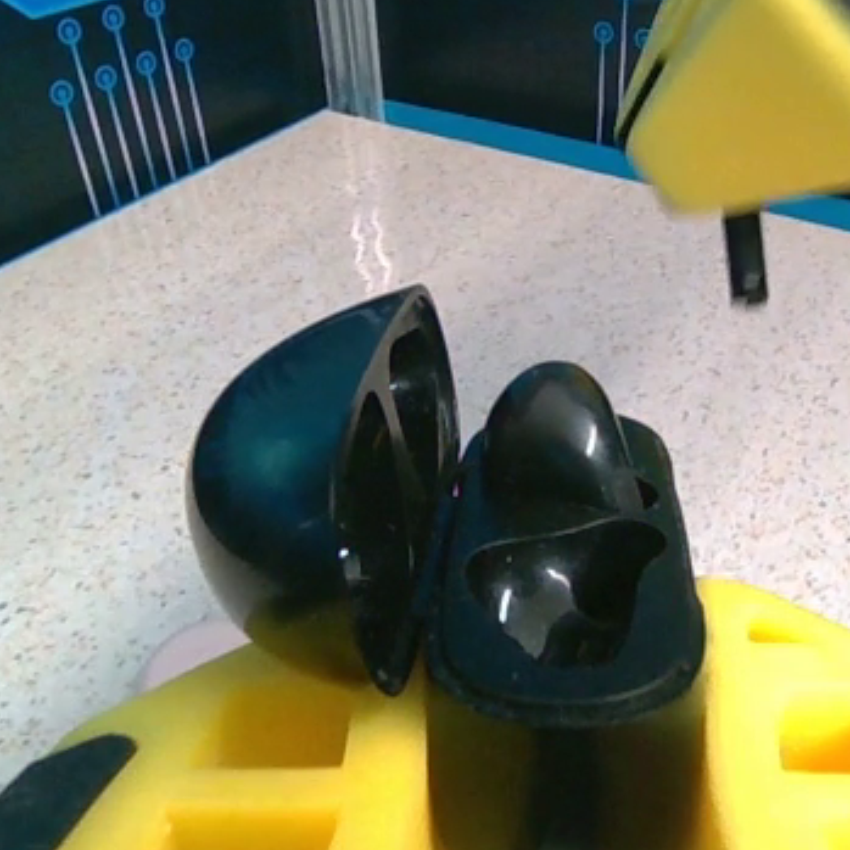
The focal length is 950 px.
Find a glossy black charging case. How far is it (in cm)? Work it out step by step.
Pixel: (356, 537)
Endpoints: (214, 402), (703, 650)
Span in pixels = sqrt((703 - 214)^2 + (650 - 402)^2) = 548 px
True span ≈ 3.9 cm
Depth = focal length * true span / span in pixels = 950 * 3.9 / 548 = 6.8 cm
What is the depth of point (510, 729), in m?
0.058
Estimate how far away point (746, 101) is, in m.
0.121
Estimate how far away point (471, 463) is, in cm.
8.8
